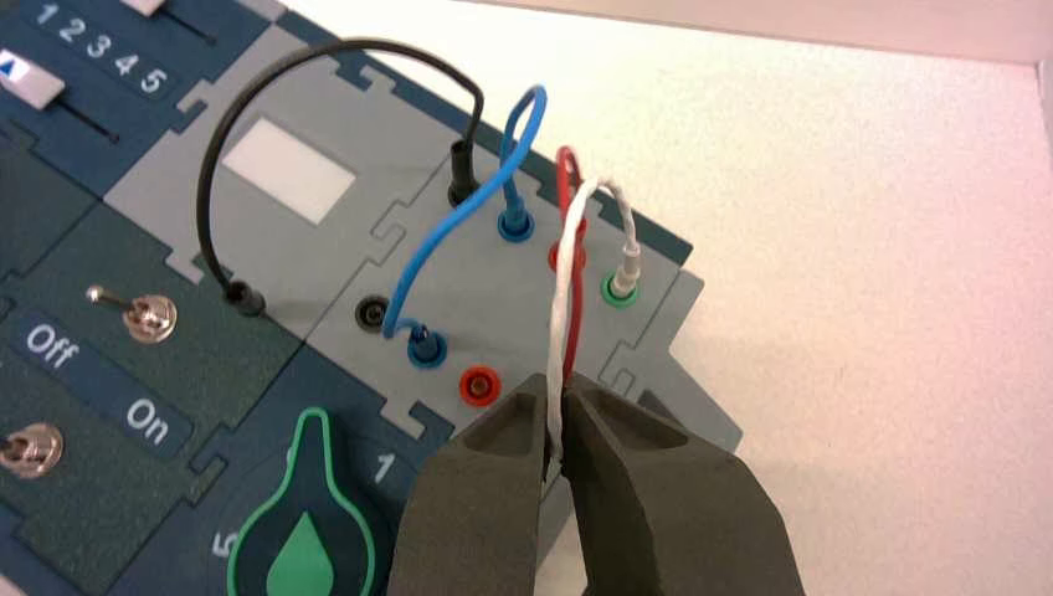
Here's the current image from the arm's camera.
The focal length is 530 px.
<question>Ignore everything else; how wide is the open red socket near x=479, y=386 (centimeters)?</question>
<answer>Around 1.5 centimetres.</answer>
<question>depth of the green knob
(in centimeters)</question>
<answer>Around 15.0 centimetres.</answer>
<question>How far is the green knob near x=304, y=546 to the green socket near x=620, y=289 (centimeters)?</question>
<answer>Around 12.8 centimetres.</answer>
<question>How far off is the open red socket near x=479, y=386 from whoever took this picture (centimeters)?</question>
<answer>Around 18.4 centimetres.</answer>
